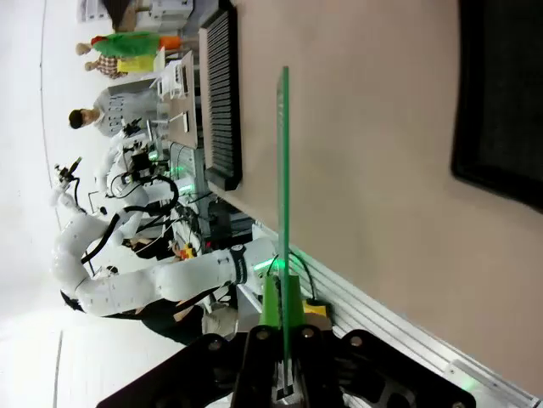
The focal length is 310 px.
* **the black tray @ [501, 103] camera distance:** 19.4 cm.
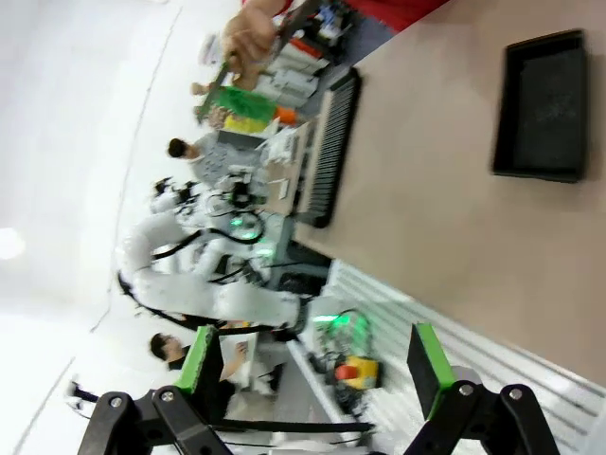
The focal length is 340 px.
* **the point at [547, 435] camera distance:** 6.7 cm.
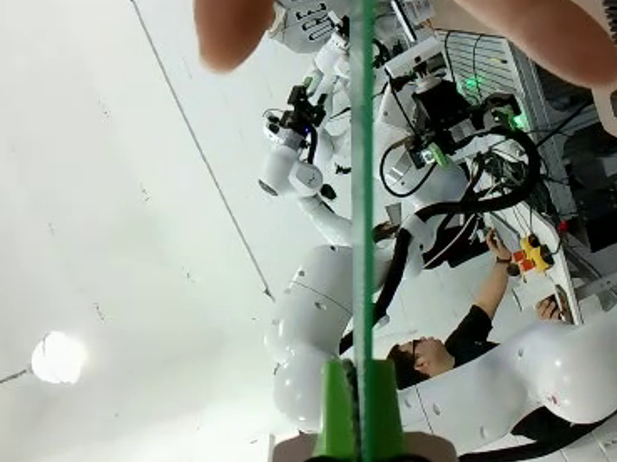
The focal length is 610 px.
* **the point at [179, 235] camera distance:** 555.2 cm.
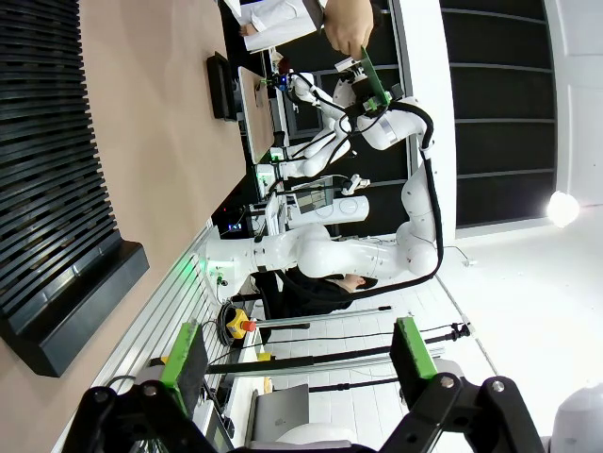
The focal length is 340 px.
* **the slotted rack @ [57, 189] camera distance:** 23.4 cm.
